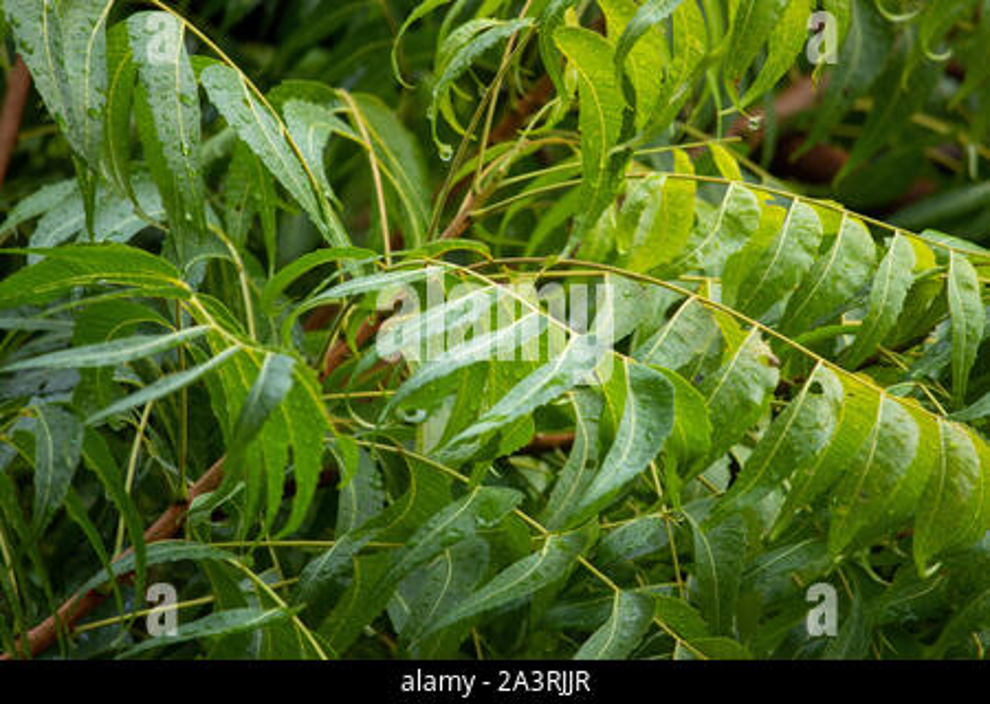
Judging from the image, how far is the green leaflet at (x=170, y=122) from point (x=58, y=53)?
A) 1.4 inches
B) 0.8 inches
A

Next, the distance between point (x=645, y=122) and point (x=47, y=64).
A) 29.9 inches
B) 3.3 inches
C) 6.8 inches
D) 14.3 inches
C

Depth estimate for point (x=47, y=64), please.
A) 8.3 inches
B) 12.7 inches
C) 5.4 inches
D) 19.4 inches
D

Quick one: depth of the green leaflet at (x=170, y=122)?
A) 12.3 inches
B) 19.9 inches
B

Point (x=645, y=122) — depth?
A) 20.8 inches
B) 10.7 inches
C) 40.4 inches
A

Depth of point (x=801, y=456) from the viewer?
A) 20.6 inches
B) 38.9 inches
A

